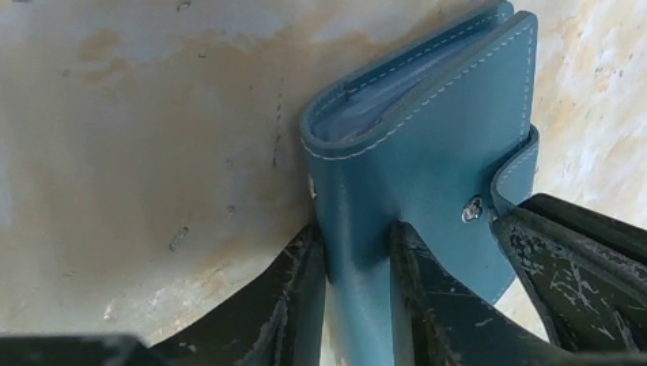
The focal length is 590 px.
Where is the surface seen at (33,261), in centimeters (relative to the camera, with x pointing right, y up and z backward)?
(-5.2, -1.4, -10.9)

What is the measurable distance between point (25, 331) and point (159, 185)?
0.037 metres

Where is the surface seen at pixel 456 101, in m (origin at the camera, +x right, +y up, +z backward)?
(0.031, 0.019, -0.137)

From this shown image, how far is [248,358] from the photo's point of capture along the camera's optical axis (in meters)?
0.073

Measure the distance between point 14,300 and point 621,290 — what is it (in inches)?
4.78

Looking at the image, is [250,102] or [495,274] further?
[495,274]

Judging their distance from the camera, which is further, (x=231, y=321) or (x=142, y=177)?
(x=142, y=177)

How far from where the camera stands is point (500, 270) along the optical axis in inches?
7.63

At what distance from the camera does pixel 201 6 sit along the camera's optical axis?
0.105 m

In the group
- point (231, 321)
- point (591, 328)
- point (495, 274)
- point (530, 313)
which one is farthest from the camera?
point (530, 313)

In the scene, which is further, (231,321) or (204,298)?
(204,298)

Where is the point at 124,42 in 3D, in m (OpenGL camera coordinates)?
(-0.034, 0.024, -0.100)

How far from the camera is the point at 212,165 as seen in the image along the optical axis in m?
0.124

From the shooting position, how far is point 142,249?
12.2 centimetres

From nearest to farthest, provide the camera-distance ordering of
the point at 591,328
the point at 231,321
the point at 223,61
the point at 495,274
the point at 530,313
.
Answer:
the point at 231,321 < the point at 223,61 < the point at 591,328 < the point at 495,274 < the point at 530,313

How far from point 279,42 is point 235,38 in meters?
0.010

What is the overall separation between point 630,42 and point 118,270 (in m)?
0.201

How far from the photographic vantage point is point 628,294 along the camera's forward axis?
123 mm

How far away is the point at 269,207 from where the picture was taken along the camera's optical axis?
0.139 metres

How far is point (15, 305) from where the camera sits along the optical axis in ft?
0.363

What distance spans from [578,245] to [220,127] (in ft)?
0.278

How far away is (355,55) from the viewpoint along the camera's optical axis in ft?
0.438

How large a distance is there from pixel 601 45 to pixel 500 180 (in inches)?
3.18
